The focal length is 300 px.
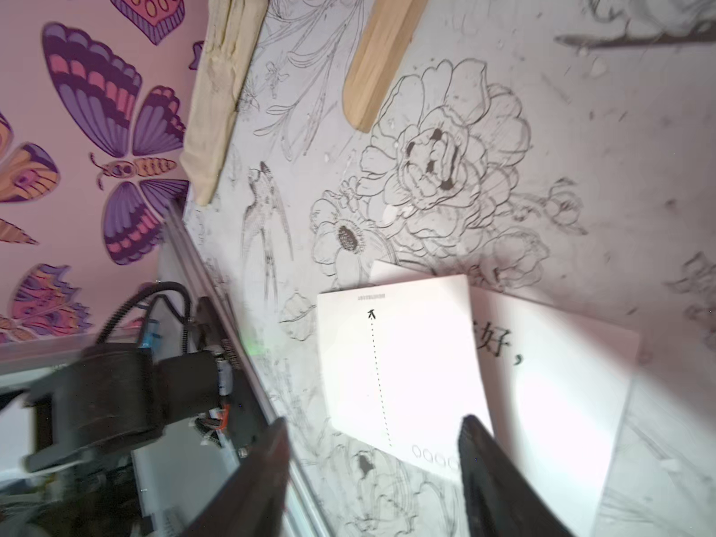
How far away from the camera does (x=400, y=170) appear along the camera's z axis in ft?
0.631

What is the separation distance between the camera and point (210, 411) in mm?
374

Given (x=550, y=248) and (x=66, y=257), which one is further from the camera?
(x=66, y=257)

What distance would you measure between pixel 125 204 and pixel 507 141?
0.568 metres

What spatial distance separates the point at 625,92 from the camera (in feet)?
0.376

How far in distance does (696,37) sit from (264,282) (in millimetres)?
317

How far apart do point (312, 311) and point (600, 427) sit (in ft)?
0.651

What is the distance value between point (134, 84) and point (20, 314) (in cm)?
39.0

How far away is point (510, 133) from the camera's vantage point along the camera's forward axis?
0.145 meters

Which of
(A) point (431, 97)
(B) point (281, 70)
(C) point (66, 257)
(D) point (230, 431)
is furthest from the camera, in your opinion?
(C) point (66, 257)

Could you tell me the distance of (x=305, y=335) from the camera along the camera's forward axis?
0.267 metres

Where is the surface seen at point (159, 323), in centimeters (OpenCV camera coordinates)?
(-34.6, 9.0, 55.2)

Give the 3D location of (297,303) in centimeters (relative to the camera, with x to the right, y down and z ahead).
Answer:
(-5.3, 2.9, 27.4)

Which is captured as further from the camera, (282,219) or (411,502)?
(282,219)

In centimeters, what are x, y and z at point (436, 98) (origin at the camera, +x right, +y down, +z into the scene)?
(4.6, -9.3, 17.3)

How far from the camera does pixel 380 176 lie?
0.204m

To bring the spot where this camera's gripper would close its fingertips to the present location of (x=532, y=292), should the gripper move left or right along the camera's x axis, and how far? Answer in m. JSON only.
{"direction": "right", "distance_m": 0.078}

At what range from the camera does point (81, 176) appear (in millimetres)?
445

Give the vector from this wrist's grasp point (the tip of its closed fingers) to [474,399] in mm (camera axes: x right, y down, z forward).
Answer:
(54, 13, 56)

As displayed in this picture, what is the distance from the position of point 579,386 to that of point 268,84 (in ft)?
1.105

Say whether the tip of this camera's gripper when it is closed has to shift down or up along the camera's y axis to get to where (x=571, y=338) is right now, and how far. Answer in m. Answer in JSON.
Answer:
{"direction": "up", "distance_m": 0.020}

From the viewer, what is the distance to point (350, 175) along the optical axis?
22.4 centimetres

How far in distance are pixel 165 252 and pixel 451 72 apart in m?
0.548

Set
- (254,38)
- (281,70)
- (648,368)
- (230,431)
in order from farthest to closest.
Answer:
(230,431) → (254,38) → (281,70) → (648,368)

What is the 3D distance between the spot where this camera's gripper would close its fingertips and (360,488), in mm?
163

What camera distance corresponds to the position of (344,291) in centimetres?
22.7

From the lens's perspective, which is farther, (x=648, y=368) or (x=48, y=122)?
(x=48, y=122)
